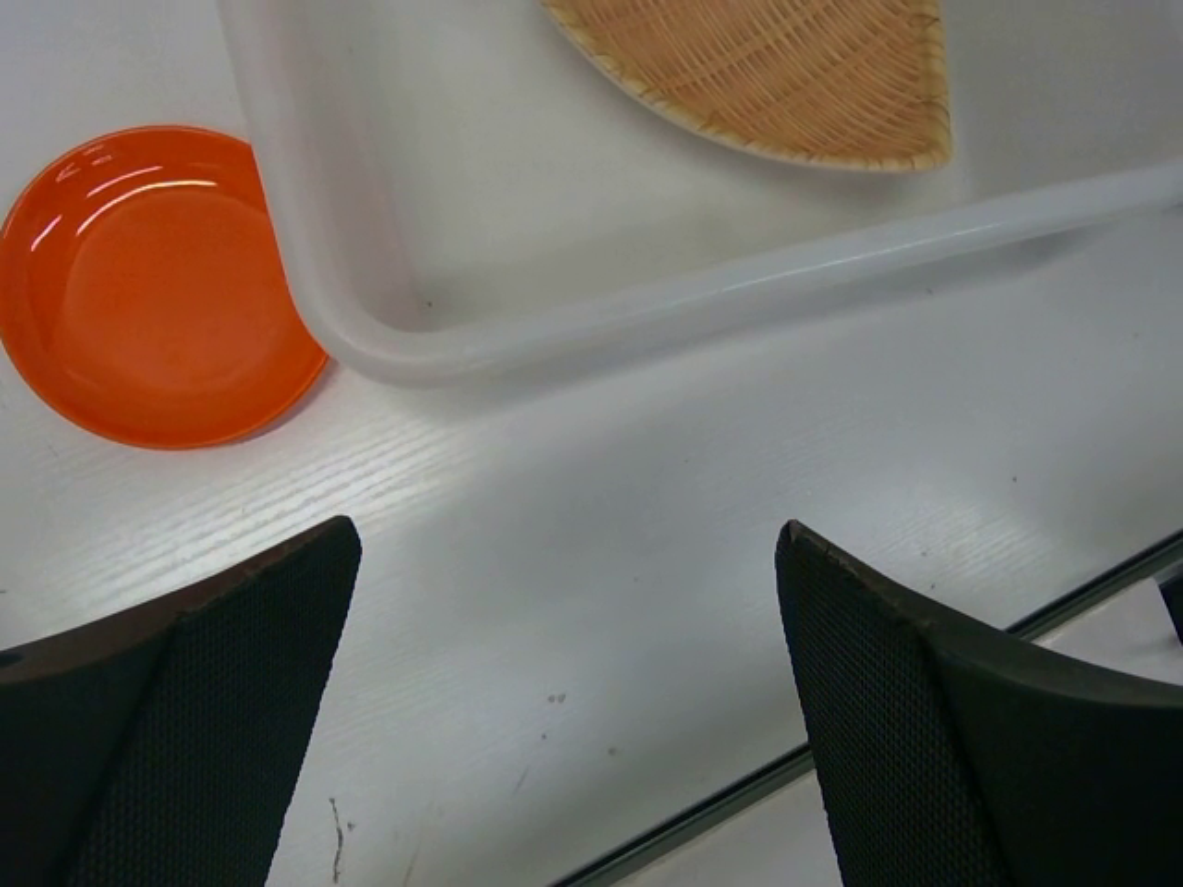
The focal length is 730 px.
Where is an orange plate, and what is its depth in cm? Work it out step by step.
Position in the image: (150, 322)
Opposite edges: (88, 142), (199, 446)
Apparent span = sqrt((199 - 88)^2 + (446 - 142)^2) = 324 px
Actual span ≈ 14.7 cm
Depth = focal length * actual span / apparent span = 730 * 14.7 / 324 = 33.1 cm
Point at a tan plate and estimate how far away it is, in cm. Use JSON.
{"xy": [803, 82], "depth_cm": 38.3}
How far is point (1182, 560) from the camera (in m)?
0.428
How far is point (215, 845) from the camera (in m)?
0.094
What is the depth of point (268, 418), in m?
0.335
